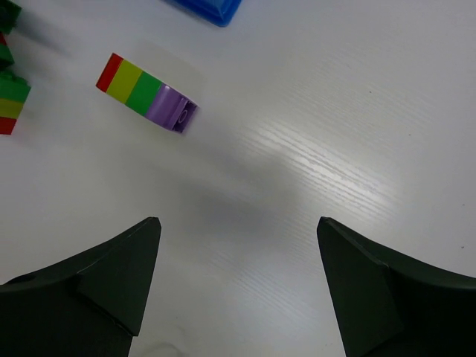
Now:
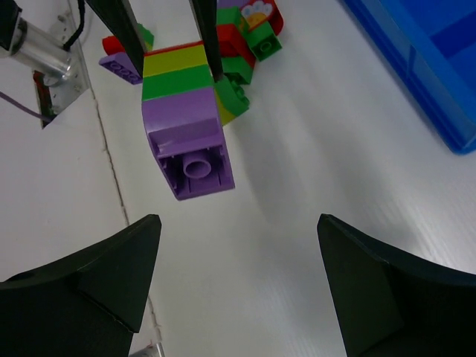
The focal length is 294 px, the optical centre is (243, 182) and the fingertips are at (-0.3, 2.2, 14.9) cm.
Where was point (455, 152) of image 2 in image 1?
[220, 25]
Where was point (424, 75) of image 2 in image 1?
out of view
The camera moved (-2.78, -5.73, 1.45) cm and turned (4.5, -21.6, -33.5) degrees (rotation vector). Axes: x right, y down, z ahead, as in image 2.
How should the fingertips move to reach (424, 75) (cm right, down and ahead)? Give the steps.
Match in image 1: out of view, so can't triangulate
Depth ~ 23.4 cm
Right of the camera ~ 14.6 cm
Down from the camera ~ -8.6 cm
From the fingertips = (right, down, depth) - fingertips = (14.6, -8.6, 23.4) - (-0.3, 2.2, 14.9) = (14.9, -10.8, 8.5) cm
Between the fingers? no
